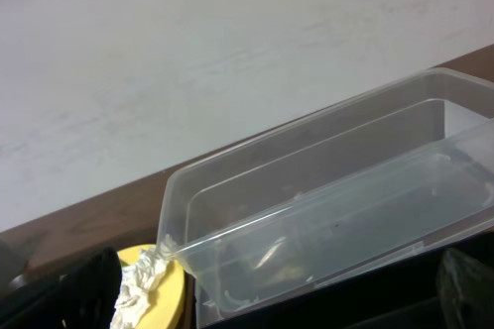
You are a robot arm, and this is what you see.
(1) How far does the arm still need to advance before the fingertips are even with the black tray at (377, 308) in centimetres?
Solution: About 10.6 cm
(2) Which way is the black tray at (377, 308), left or right of the gripper jaws?
Solution: Right
(3) how far up or down should you move the gripper, in its own frame, to line up on the black tray at (377, 308) in centimetres?
Solution: Down by 13.8 cm
